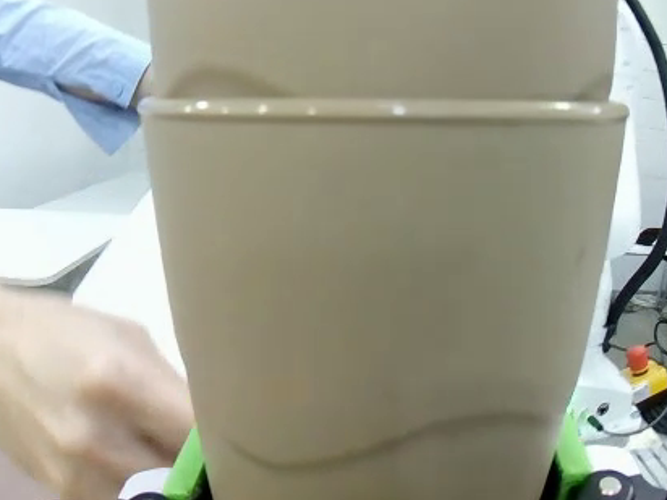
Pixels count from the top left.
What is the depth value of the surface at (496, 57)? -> About 5.9 centimetres
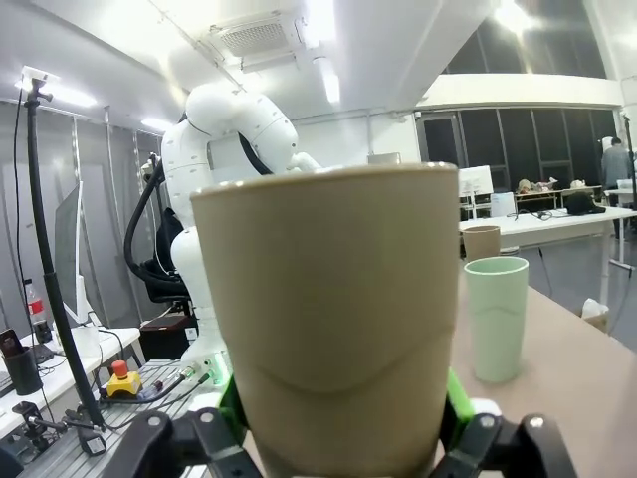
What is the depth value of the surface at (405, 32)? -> About 287.4 centimetres
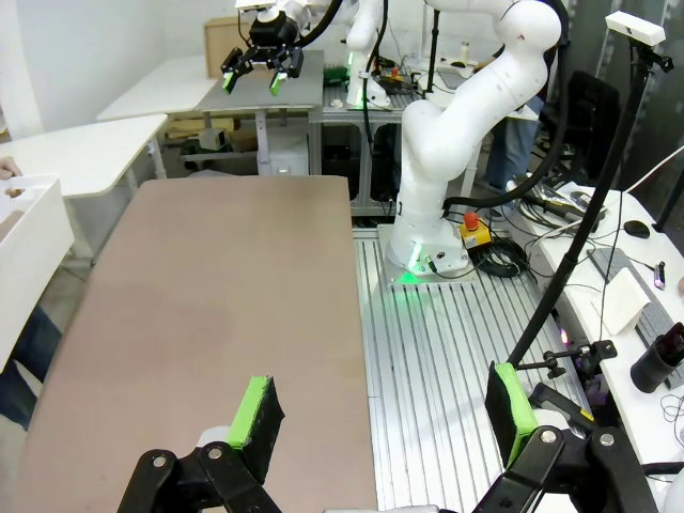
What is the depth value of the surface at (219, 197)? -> About 97.8 centimetres
